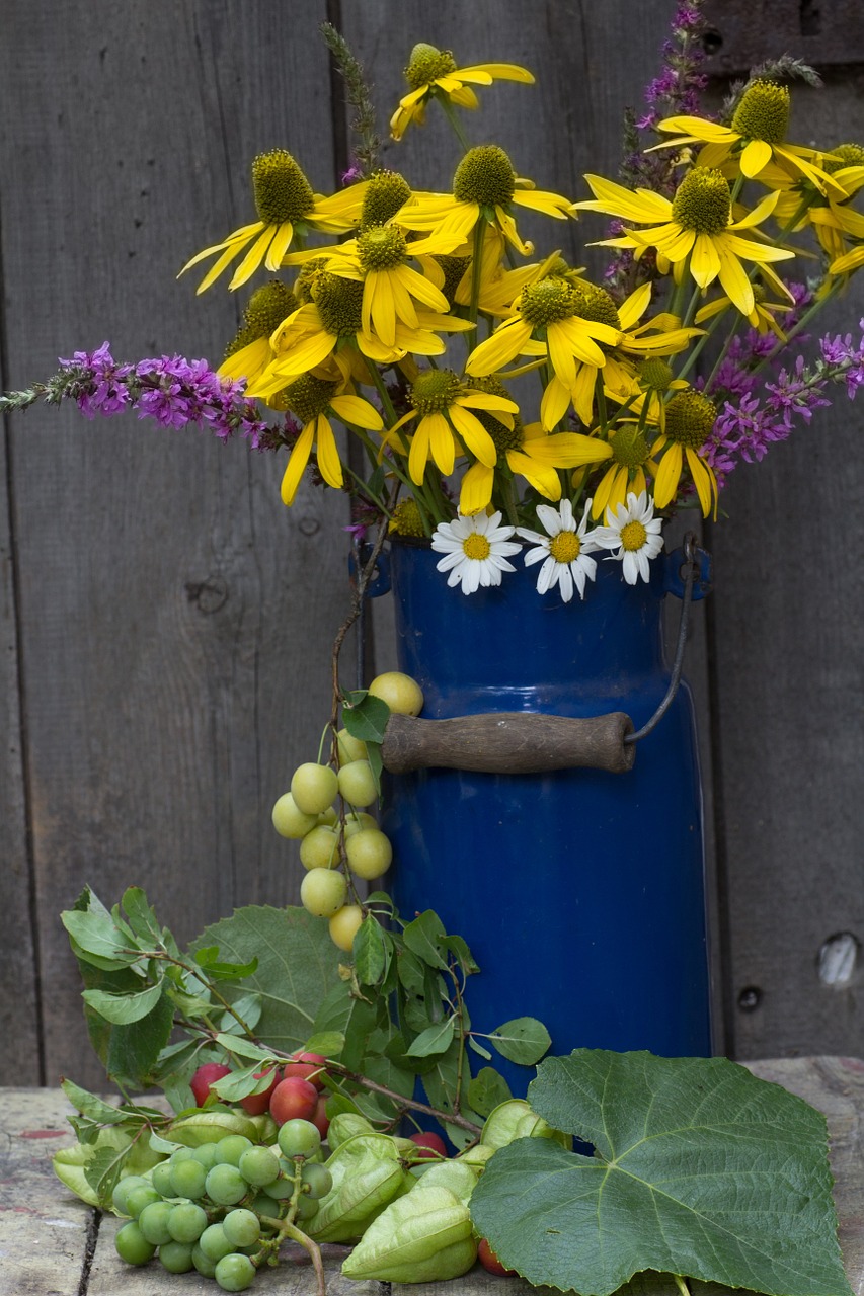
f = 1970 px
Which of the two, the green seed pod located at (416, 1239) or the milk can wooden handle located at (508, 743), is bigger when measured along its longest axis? The milk can wooden handle.
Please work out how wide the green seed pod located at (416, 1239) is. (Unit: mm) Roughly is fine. 41 millimeters.
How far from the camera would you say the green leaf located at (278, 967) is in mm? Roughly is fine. 1073 millimeters.
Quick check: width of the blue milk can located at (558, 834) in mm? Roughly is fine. 158 millimeters.
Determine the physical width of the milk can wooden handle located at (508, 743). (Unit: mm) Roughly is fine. 30 millimeters.
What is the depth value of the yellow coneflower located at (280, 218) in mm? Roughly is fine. 981 millimeters.
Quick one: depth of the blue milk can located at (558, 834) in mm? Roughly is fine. 993 millimeters.
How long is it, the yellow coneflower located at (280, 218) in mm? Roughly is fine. 105 millimeters.
